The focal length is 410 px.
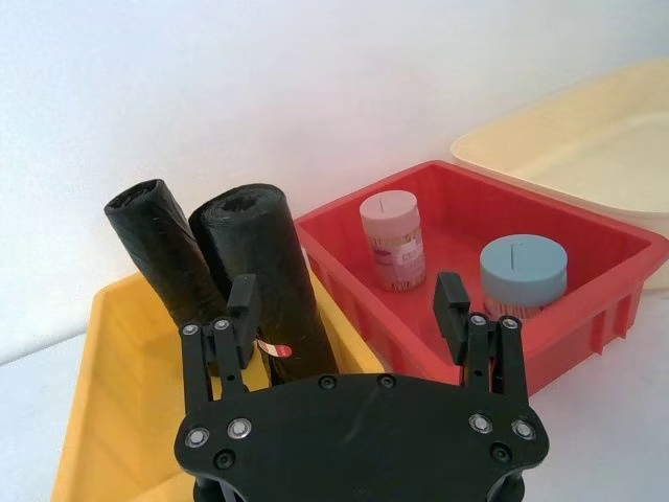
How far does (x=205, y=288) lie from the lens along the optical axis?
30.3 centimetres

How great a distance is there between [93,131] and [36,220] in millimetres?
99

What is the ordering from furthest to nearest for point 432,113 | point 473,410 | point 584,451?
point 432,113
point 584,451
point 473,410

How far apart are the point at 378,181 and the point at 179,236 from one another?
25.0 cm

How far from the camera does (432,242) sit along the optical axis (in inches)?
17.95

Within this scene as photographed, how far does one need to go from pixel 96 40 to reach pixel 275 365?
0.31 metres

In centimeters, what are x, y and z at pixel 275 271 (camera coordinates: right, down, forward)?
(-3.1, 1.0, 21.8)

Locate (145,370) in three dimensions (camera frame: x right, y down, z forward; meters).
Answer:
(-0.172, 0.109, 0.376)

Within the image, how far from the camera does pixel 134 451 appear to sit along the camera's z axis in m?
0.29

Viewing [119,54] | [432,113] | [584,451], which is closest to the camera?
[584,451]

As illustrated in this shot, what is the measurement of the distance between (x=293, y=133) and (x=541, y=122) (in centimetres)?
33.1

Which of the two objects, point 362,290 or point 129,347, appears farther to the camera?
point 129,347

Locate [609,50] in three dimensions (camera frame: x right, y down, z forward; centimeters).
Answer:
(39.2, -28.6, 57.8)

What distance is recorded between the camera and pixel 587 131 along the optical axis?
561mm

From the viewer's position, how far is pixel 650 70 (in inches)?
21.02

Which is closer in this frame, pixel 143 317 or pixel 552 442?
pixel 552 442

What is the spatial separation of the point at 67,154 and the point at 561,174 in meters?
0.55

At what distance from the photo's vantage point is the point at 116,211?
0.27 m

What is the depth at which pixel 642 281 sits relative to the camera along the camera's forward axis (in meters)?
0.25

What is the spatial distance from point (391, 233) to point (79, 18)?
31.0 centimetres

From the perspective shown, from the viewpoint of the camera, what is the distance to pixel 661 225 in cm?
28.5

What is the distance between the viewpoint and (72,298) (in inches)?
16.73

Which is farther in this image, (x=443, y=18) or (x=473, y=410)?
(x=443, y=18)
